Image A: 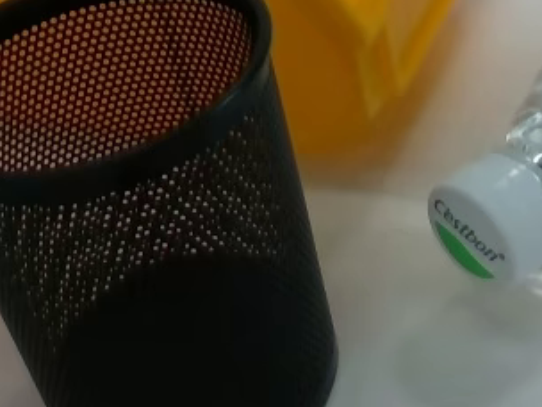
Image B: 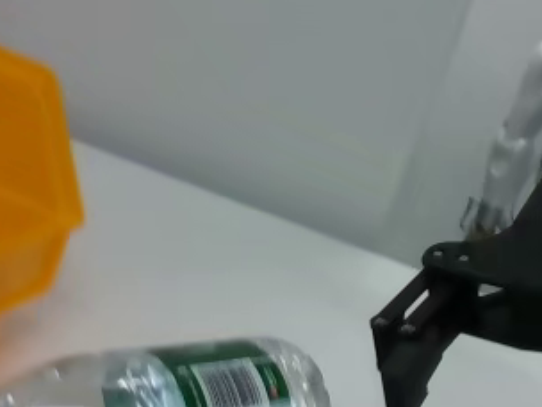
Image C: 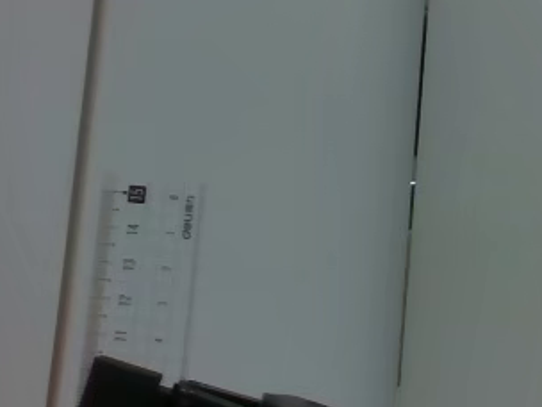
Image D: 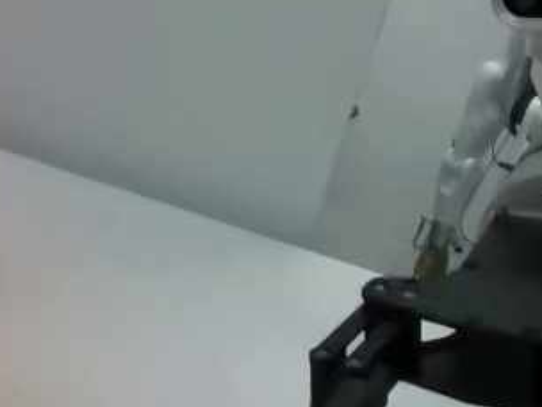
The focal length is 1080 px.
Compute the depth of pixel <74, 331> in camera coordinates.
Around 0.527 meters
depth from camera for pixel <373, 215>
Around 2.662 meters
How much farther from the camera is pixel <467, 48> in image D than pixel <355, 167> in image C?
1.749 meters
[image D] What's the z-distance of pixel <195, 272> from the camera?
Around 0.668 meters
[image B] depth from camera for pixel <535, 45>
Around 2.520 meters
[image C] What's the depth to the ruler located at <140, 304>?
Around 0.577 meters
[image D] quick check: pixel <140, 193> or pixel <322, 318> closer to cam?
Pixel <322, 318>
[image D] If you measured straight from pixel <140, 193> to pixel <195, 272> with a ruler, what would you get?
Around 0.179 meters
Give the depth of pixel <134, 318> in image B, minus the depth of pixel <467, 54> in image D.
-1.972 meters
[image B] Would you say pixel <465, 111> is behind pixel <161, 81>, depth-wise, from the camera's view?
Yes
